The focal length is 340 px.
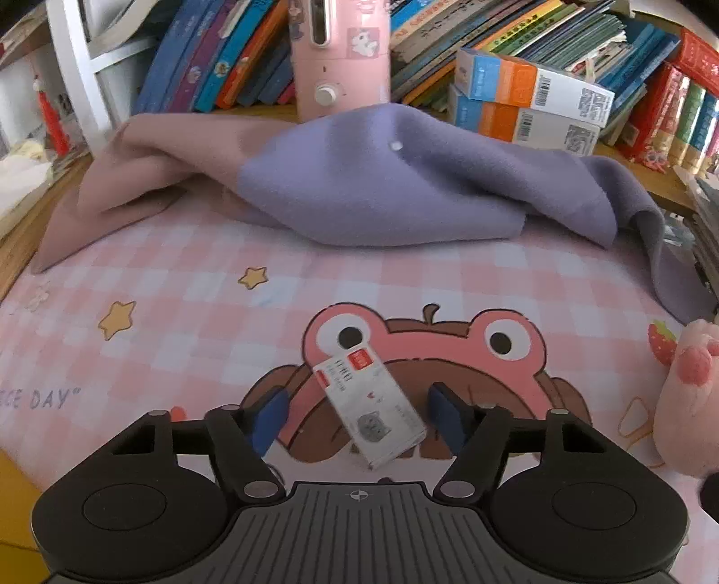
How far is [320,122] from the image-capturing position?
0.190m

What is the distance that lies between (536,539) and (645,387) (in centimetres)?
18.7

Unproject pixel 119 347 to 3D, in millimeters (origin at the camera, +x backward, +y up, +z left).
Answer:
(-179, -25, 159)

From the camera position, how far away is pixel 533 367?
0.550 ft

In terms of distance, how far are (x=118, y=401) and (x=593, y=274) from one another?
33.4 cm

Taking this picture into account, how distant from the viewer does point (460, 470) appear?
0.211 feet

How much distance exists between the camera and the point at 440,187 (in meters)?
0.203

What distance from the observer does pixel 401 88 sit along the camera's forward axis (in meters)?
0.274

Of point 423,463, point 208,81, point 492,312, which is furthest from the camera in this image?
point 208,81

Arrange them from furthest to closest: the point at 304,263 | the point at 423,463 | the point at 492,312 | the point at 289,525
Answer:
the point at 304,263
the point at 492,312
the point at 423,463
the point at 289,525

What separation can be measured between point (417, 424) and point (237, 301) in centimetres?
13.0

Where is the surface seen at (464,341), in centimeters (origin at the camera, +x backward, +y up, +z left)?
(-17.9, -1.7, -5.7)

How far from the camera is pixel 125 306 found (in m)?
0.200

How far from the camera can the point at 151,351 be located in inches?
7.00

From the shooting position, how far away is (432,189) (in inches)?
7.84

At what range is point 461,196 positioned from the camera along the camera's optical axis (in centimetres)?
20.7

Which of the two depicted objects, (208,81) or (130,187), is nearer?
(130,187)

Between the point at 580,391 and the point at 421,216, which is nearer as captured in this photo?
the point at 580,391

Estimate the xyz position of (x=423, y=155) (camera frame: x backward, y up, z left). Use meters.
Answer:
(-0.197, 0.100, -0.041)

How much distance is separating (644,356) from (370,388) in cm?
18.8

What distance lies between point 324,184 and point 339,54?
11.6cm

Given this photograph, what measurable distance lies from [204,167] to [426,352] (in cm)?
19.2
